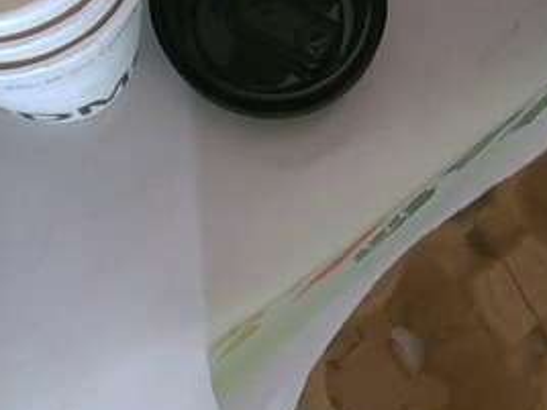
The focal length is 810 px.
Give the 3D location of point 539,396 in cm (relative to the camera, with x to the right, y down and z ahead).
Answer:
(10.0, 7.2, 28.8)

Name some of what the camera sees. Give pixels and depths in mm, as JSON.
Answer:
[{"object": "loose black lid", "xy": [270, 1], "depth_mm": 336}, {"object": "brown pulp cup carrier", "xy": [539, 306], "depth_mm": 295}]

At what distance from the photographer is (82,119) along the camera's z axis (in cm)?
32.8

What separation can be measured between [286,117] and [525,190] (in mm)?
96

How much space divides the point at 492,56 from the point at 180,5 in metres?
0.133

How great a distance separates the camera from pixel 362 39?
318 mm

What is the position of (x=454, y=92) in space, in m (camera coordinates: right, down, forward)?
(0.078, -0.048, 0.347)

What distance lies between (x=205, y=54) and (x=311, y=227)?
3.12 inches

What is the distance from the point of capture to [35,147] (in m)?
0.328

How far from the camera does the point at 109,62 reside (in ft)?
0.875

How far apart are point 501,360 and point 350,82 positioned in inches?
4.77

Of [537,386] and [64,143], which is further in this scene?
[64,143]

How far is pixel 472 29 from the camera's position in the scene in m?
0.352

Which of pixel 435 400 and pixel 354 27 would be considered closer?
pixel 435 400

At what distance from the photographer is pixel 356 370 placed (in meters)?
0.295

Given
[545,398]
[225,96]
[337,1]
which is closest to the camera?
[545,398]

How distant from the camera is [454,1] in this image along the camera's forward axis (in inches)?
13.86

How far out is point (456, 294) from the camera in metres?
0.294
